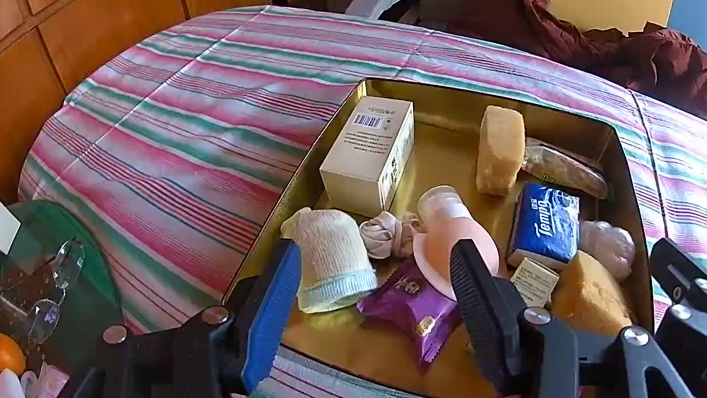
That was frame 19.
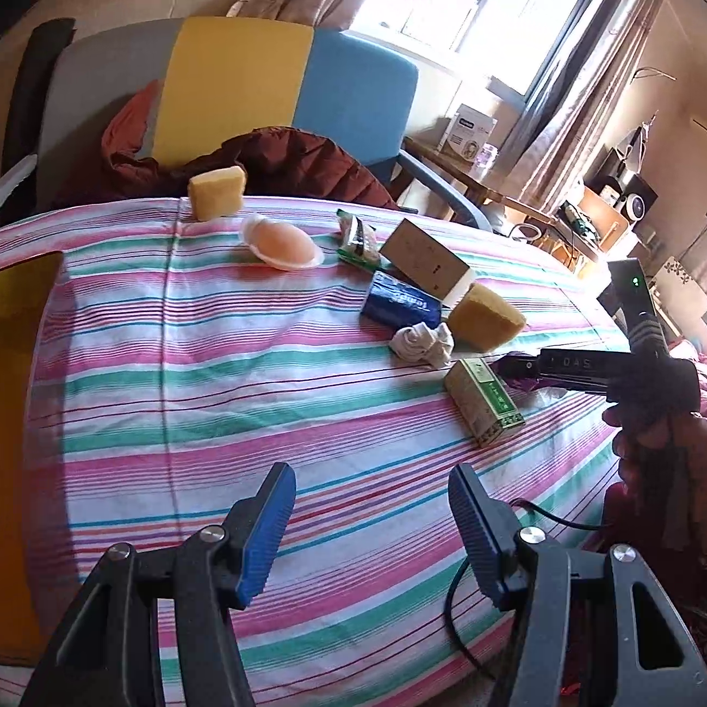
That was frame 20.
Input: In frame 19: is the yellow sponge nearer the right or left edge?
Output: right
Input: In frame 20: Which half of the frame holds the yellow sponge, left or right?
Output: right
